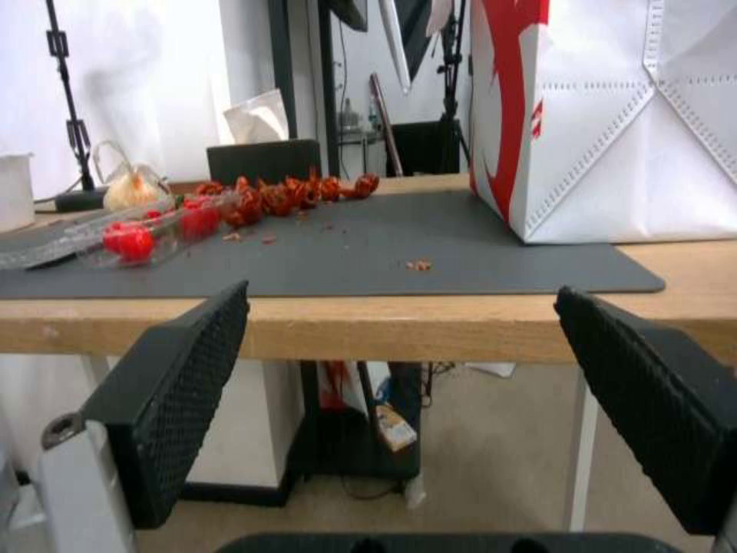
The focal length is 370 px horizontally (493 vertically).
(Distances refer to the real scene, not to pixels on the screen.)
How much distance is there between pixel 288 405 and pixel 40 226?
79.3 cm

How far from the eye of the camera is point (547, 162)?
0.30 m

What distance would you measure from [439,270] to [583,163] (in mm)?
137

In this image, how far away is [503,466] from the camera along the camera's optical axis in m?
1.25

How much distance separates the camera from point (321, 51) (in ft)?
4.26

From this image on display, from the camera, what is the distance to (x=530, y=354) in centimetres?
20.7

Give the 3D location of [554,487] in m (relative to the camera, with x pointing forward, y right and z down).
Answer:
(1.165, 0.585, 0.500)

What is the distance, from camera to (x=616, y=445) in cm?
128.2

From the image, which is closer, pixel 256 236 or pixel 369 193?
pixel 256 236

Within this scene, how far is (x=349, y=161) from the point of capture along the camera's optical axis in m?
1.91

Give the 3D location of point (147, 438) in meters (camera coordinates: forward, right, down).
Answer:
(0.071, -0.043, 0.023)

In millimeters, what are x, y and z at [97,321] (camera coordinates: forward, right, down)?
(256, -191, 23)

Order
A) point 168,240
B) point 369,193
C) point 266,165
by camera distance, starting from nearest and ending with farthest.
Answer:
point 168,240 < point 369,193 < point 266,165

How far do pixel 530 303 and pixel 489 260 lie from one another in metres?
0.07

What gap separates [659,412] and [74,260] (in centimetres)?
49.7

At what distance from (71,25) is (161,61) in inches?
9.34

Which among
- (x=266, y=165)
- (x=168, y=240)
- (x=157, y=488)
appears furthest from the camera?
(x=266, y=165)

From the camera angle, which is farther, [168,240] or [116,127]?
[116,127]

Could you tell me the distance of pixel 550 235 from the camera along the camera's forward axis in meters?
0.31

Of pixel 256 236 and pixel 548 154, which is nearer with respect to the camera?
pixel 548 154

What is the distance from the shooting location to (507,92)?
1.117 feet

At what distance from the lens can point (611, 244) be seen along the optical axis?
0.30 metres

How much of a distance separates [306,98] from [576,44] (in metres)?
1.00
